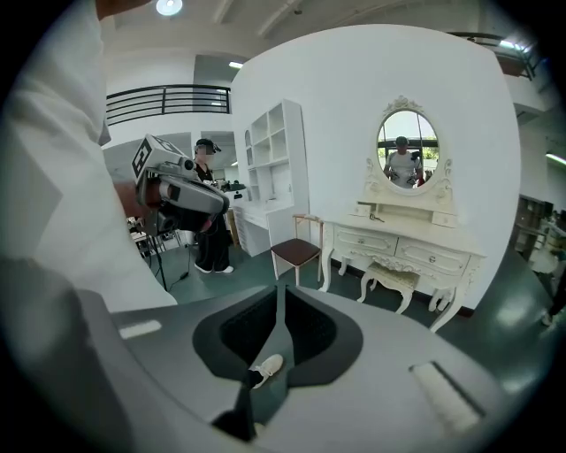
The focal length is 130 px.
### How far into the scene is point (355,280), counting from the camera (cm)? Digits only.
142.6

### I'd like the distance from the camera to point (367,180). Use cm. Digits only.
102.8

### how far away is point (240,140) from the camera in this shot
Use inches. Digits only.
108.0

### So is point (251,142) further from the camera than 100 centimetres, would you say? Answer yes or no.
Yes.

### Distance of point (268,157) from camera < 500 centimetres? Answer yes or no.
Yes.

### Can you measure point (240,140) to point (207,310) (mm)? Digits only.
3472

